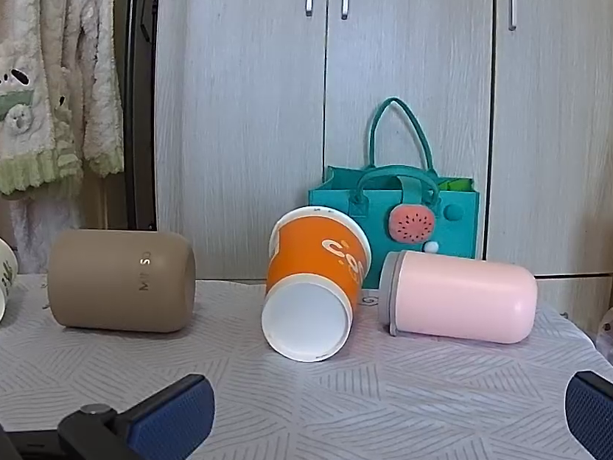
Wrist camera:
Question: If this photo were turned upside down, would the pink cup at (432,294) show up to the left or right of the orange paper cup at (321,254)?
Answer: left

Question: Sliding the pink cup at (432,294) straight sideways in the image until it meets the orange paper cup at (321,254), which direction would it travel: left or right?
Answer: left

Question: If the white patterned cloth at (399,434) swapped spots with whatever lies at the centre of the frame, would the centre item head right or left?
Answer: right

